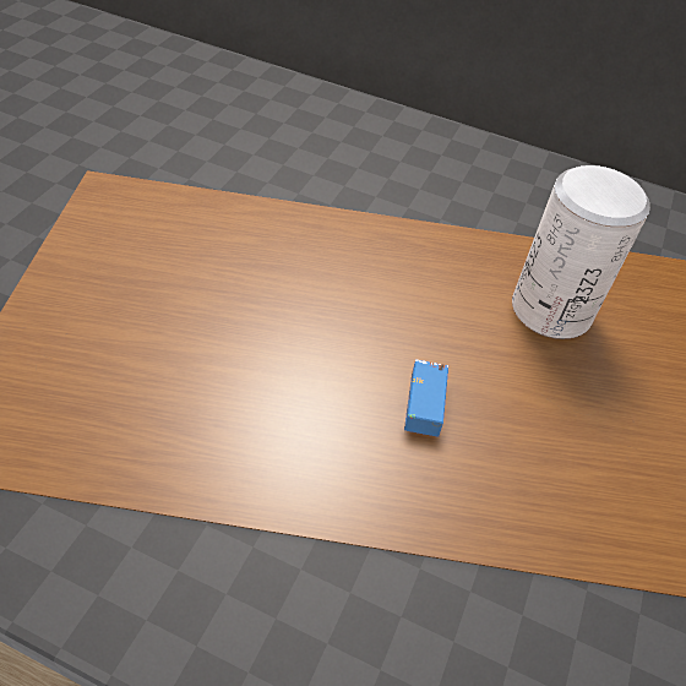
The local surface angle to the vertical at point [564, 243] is 0°.
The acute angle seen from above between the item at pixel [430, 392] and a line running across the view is 80°.
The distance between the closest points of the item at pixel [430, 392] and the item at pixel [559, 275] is 0.089m.
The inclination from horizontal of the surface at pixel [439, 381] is 1°.
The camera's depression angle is 49°.
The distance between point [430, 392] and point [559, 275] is 0.128m.
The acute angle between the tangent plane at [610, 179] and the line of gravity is 90°.
